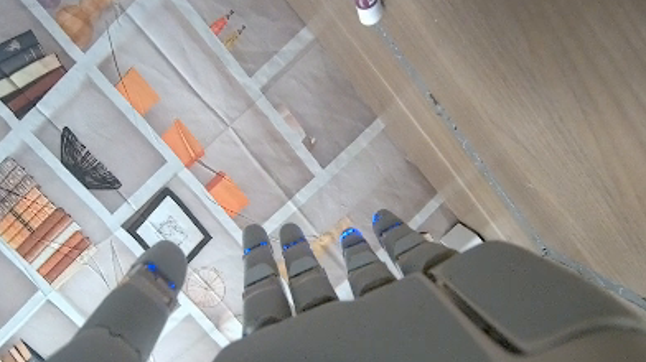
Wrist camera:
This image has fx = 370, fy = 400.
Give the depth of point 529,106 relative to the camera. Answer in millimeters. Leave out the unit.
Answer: 214
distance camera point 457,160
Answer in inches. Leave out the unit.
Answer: 15.8
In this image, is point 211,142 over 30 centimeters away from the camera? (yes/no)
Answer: Yes.
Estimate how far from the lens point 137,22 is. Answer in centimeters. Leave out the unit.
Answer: 53.5
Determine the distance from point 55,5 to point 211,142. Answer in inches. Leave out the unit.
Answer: 10.8
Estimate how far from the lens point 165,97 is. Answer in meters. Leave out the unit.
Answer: 0.550
